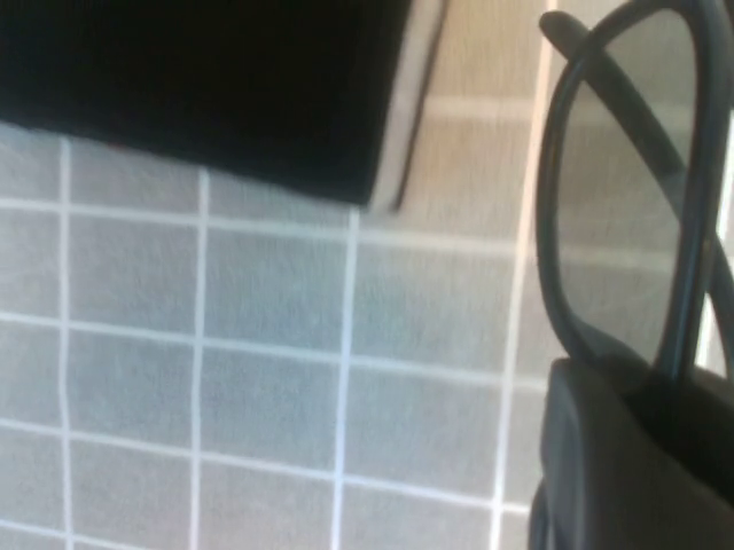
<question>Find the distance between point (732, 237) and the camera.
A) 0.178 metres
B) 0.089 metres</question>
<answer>A</answer>
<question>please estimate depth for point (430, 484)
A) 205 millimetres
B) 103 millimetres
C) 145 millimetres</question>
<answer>A</answer>
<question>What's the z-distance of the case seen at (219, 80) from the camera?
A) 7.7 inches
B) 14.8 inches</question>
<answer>A</answer>
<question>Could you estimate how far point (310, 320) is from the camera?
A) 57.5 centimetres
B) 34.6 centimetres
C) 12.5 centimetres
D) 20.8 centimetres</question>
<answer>D</answer>
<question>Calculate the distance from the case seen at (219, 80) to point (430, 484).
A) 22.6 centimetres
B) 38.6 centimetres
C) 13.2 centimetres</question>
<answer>C</answer>
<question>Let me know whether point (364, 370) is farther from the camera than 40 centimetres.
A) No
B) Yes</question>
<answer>A</answer>
